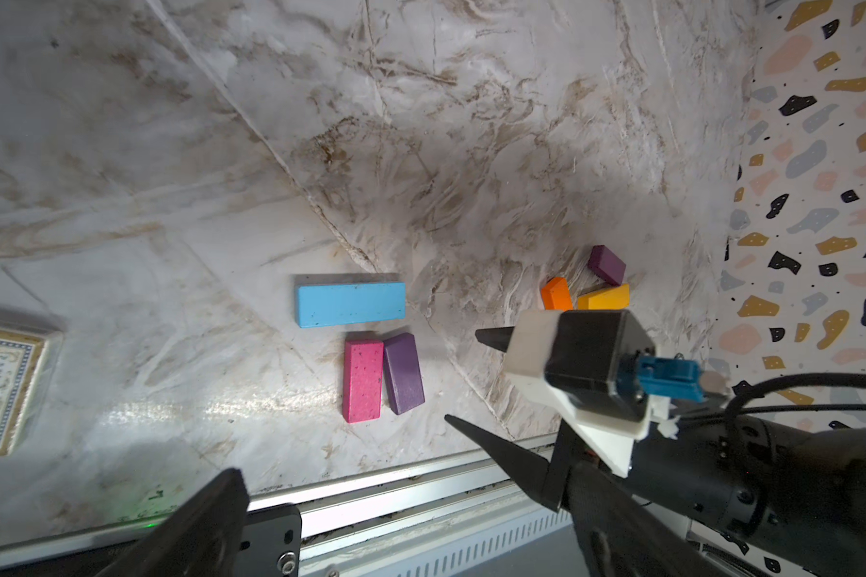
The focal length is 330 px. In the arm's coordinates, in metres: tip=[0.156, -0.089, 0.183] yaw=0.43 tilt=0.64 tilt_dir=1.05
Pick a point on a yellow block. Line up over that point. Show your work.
Yellow block: at (612, 299)
Where the gripper would land: (287, 345)
Gap right in the picture ≈ 0.398 m
Gap up in the picture ≈ 0.007 m
Picture right, in the arm's axes = (cos(yaw), sin(yaw)) = (cos(0.43), sin(0.43)) = (0.909, 0.417)
Picture up, in the arm's axes = (-sin(yaw), cos(yaw)) = (-0.417, 0.909)
Move = gap right × picture right + gap up × picture up = 0.398 × (0.909, 0.417) + 0.007 × (-0.417, 0.909) = (0.359, 0.172) m
New position = tip + move = (0.156, -0.089) + (0.359, 0.172) = (0.515, 0.083) m
Length of the move = √(0.359² + 0.172²) = 0.398 m
Already lined up (within 0.02 m)? 0.398 ≥ 0.02, so no
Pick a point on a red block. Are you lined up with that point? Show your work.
Red block: at (363, 351)
Where the gripper would land: (287, 345)
Gap right in the picture ≈ 0.053 m
Gap up in the picture ≈ -0.009 m
Picture right, in the arm's axes = (cos(yaw), sin(yaw)) = (cos(0.43), sin(0.43)) = (0.909, 0.417)
Picture up, in the arm's axes = (-sin(yaw), cos(yaw)) = (-0.417, 0.909)
Move = gap right × picture right + gap up × picture up = 0.053 × (0.909, 0.417) + (-0.009) × (-0.417, 0.909) = (0.052, 0.014) m
New position = tip + move = (0.156, -0.089) + (0.052, 0.014) = (0.208, -0.075) m
Length of the move = √(0.052² + 0.014²) = 0.054 m
Lined up (within 0.02 m)? 0.054 ≥ 0.02, so no
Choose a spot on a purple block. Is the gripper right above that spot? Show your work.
Purple block: at (402, 365)
Where the gripper would land: (287, 345)
Gap right in the picture ≈ 0.088 m
Gap up in the picture ≈ -0.026 m
Picture right, in the arm's axes = (cos(yaw), sin(yaw)) = (cos(0.43), sin(0.43)) = (0.909, 0.417)
Picture up, in the arm's axes = (-sin(yaw), cos(yaw)) = (-0.417, 0.909)
Move = gap right × picture right + gap up × picture up = 0.088 × (0.909, 0.417) + (-0.026) × (-0.417, 0.909) = (0.091, 0.013) m
New position = tip + move = (0.156, -0.089) + (0.091, 0.013) = (0.247, -0.076) m
Length of the move = √(0.091² + 0.013²) = 0.092 m
Lined up (within 0.02 m)? 0.092 ≥ 0.02, so no
